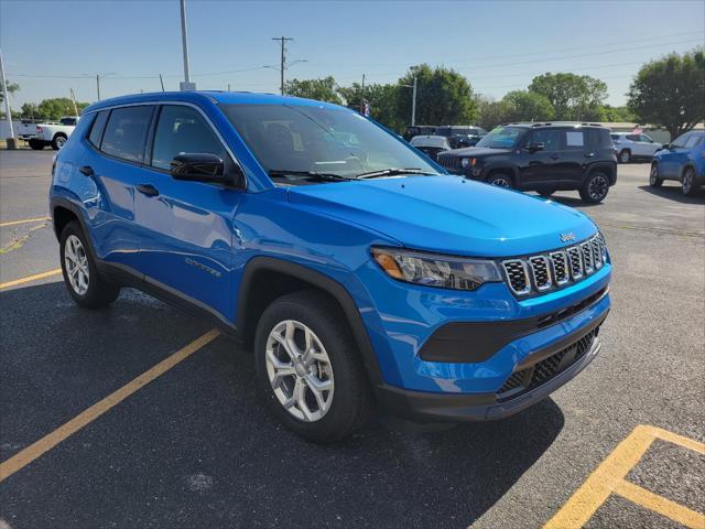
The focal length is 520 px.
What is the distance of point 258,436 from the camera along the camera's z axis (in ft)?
9.14

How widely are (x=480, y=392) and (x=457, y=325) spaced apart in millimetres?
324

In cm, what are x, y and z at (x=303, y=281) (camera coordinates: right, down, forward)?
(-25, 9, 264)

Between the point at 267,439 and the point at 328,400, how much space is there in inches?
18.4

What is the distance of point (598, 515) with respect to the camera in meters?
2.27

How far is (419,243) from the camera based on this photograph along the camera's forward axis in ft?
7.36

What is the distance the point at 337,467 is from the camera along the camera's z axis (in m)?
2.55

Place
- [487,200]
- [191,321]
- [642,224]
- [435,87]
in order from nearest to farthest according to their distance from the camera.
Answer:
[487,200] → [191,321] → [642,224] → [435,87]

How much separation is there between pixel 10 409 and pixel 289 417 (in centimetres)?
167

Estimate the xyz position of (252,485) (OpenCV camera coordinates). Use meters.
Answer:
(-0.46, 1.02, 2.40)

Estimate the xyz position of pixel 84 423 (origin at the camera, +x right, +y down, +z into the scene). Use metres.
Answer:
(-1.49, 0.88, 2.88)

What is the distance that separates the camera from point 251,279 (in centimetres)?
280

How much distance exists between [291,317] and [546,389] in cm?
128

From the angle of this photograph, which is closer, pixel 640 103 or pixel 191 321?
pixel 191 321

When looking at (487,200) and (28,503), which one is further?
(487,200)

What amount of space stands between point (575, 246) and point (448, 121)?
6335cm

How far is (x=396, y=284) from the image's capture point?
7.25 feet

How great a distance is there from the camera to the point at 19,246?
691 cm

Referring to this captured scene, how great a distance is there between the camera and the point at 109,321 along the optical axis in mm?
4367

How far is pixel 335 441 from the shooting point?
2.65m

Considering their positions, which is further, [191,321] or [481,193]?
[191,321]

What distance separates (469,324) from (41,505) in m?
2.00

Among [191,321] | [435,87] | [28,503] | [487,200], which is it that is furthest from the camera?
[435,87]
